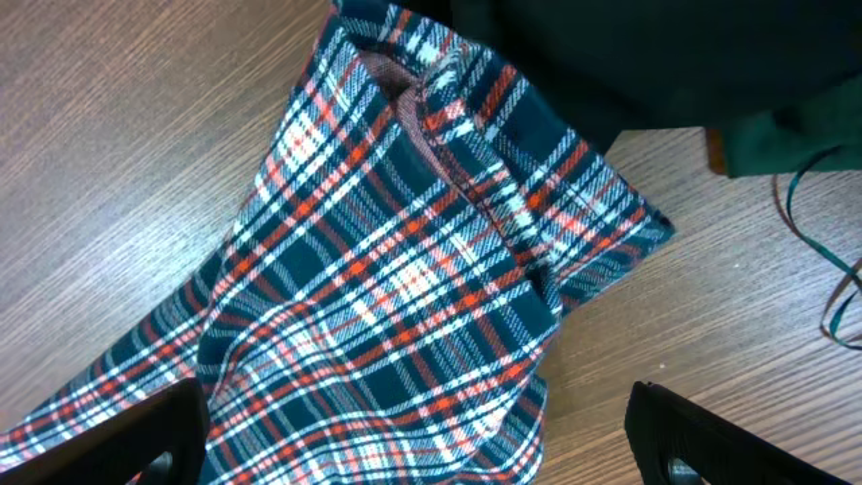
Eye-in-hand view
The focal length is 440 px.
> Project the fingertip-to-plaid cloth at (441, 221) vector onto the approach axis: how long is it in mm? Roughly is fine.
The approach-axis offset between the TCP and the plaid cloth is 81 mm.
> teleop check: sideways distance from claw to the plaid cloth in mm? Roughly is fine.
To be in line with the plaid cloth, the fingertips should slide 5 mm to the right.
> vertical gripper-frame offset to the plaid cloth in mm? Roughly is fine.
For the arm to point straight at the plaid cloth, its up/down shift in the gripper's own frame is 10 mm up.
